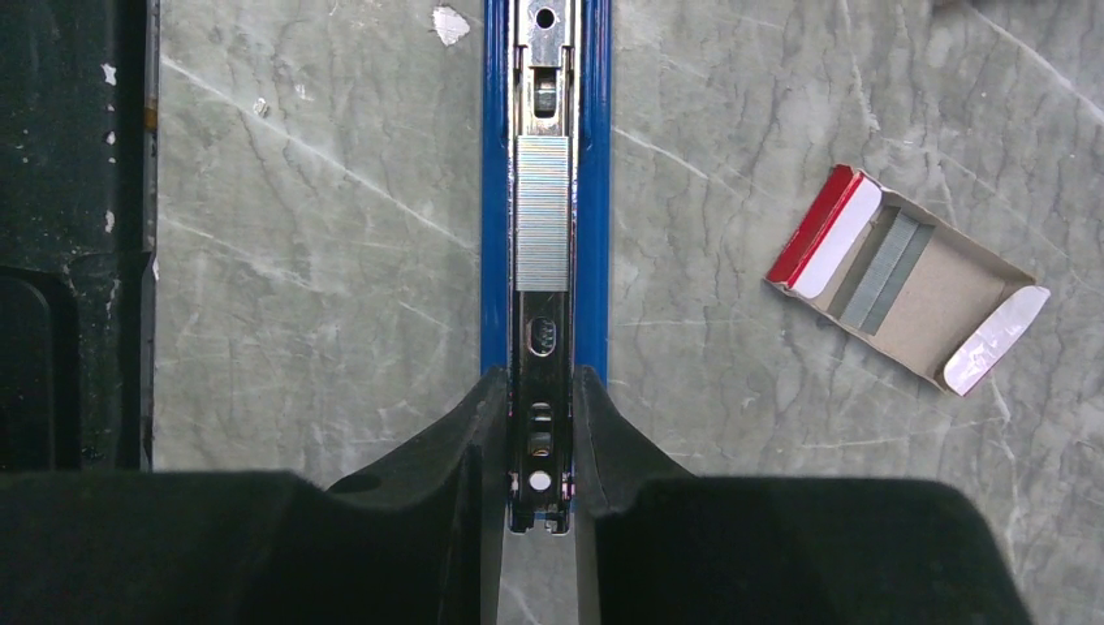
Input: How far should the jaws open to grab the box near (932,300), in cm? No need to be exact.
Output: 4 centimeters
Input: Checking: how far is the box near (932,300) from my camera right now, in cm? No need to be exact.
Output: 17 centimeters
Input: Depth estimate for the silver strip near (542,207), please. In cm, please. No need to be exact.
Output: 13 centimeters
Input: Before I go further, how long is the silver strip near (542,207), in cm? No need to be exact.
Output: 3 centimeters
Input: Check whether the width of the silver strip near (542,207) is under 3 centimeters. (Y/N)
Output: Y
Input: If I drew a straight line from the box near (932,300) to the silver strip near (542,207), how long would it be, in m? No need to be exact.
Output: 0.13 meters
